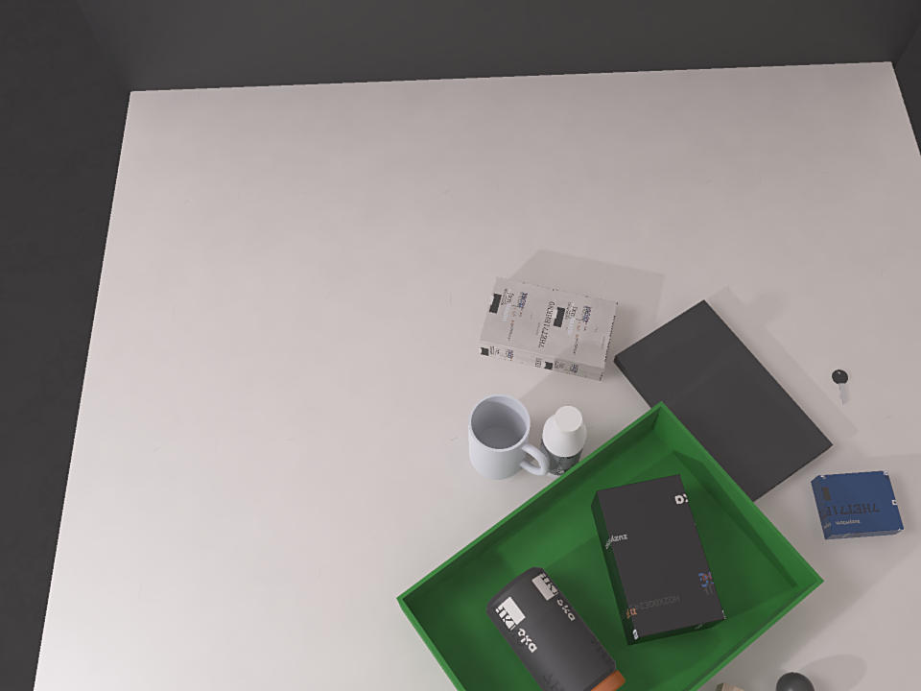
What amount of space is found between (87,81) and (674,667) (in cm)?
216.8

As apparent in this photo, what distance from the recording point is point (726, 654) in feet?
3.213

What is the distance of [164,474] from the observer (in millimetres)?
1105

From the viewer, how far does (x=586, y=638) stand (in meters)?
0.942

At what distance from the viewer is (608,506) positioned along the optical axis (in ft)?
3.302

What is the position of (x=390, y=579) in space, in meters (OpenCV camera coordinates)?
(-0.081, 0.273, 1.044)

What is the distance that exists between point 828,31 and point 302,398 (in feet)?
3.020

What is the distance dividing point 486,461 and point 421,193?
0.434 metres

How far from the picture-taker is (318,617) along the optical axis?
1027 mm

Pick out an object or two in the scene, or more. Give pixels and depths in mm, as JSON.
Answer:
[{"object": "mug", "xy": [502, 432], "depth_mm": 1116}]

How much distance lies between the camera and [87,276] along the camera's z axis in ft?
7.045

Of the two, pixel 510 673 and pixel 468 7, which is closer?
pixel 510 673

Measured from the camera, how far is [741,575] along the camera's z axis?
1.036 meters

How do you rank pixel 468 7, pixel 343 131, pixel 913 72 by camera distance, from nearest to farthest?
pixel 468 7 < pixel 343 131 < pixel 913 72

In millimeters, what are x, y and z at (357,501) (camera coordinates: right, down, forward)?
(-125, 189, 1085)

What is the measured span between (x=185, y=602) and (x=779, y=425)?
0.739 metres

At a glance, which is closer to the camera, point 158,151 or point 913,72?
point 158,151

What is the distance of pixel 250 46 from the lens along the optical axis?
1294mm
